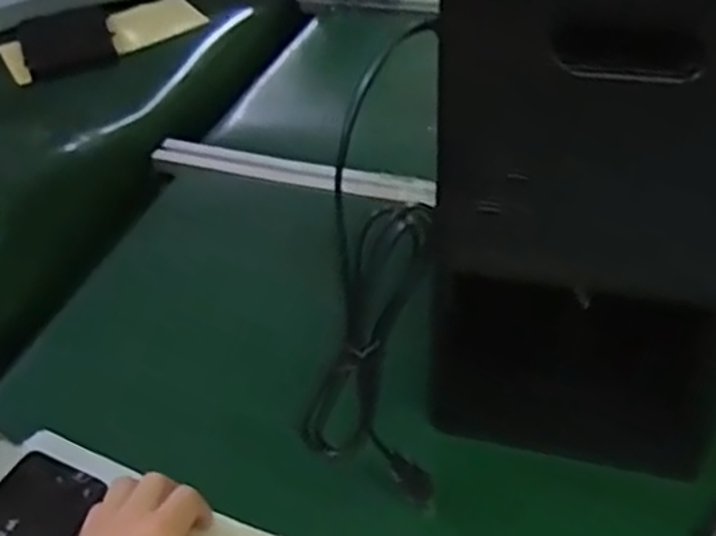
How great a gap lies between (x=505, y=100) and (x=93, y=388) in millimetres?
443

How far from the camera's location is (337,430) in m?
0.54

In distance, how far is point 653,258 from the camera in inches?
18.85

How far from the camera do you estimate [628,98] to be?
17.55 inches

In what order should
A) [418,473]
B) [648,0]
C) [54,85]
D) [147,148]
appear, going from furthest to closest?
[54,85] > [147,148] > [418,473] > [648,0]

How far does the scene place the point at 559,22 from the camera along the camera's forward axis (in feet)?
1.43

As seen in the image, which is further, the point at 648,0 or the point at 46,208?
the point at 46,208

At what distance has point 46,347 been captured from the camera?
740mm

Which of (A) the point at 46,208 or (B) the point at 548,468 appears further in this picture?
(A) the point at 46,208

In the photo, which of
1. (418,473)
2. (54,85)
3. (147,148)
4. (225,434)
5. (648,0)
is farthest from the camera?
(54,85)

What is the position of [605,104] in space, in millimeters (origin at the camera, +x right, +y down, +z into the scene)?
(123, -81, 450)

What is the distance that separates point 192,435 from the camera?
748 millimetres

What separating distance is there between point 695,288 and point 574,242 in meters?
0.07

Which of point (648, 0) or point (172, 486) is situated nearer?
point (648, 0)

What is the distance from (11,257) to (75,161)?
0.476 feet

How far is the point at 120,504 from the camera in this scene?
0.53 metres

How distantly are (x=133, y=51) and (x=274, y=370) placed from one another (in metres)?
0.60

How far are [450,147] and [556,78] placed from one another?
7.2cm

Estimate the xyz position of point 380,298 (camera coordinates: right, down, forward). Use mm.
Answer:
(13, 18, 498)

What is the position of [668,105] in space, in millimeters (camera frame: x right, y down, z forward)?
(151, -79, 441)

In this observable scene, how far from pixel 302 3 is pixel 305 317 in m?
0.64

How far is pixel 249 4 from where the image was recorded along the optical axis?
4.219 feet

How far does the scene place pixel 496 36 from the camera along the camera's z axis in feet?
1.47
